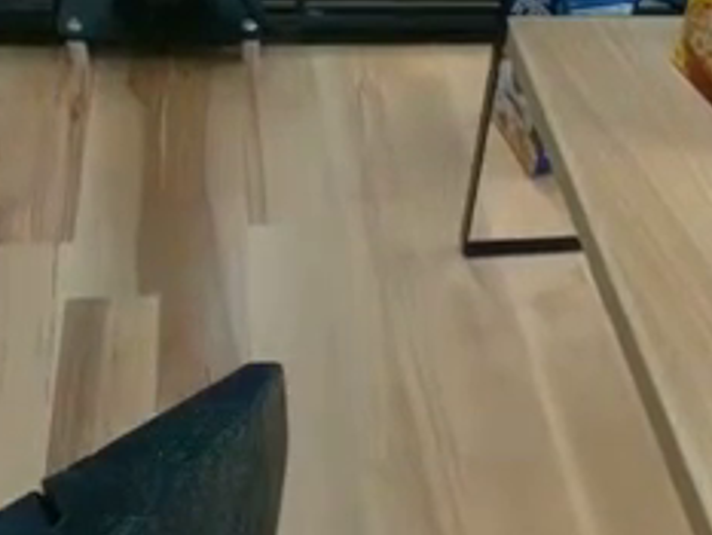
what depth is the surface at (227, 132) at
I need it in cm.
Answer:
60cm, roughly.
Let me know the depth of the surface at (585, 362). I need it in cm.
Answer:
I'd estimate 49cm.
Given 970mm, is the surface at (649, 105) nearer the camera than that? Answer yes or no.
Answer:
yes
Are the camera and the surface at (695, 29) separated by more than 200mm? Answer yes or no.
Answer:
yes
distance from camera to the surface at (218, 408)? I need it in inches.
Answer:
Approximately 4in.
